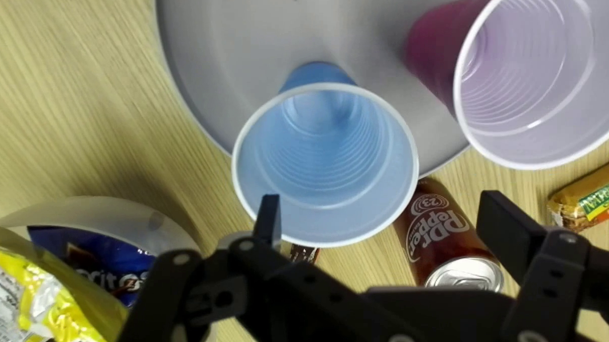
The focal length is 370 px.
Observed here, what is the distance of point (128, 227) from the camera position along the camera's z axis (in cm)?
25.3

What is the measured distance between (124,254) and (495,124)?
265mm

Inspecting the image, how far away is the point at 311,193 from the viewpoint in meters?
0.232

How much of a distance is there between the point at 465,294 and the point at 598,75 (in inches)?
5.88

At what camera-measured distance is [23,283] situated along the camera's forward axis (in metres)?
0.214

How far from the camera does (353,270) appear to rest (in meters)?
0.378

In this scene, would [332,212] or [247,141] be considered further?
[332,212]

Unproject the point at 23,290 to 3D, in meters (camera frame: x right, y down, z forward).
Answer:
(-0.162, 0.069, 0.215)

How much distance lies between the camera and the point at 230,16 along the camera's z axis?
257mm

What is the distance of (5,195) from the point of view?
327 millimetres

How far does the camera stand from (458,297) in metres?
0.090

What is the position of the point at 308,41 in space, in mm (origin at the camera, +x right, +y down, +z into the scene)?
(3, -94, 265)

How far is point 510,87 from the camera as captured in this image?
22.3 cm

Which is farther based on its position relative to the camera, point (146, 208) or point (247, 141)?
point (146, 208)

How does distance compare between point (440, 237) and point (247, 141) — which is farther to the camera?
point (440, 237)

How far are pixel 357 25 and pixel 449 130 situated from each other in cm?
11.2

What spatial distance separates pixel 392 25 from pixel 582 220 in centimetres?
24.4

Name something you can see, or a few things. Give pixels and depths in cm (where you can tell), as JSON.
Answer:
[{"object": "gold-wrapped bar", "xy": [596, 198], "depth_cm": 31.5}, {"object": "magenta cup", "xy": [438, 54]}, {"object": "grey round plate", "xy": [216, 54], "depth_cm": 26.8}, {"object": "Dr Pepper can", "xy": [438, 229], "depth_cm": 26.2}, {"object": "blue cup", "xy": [326, 160], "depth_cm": 26.0}]
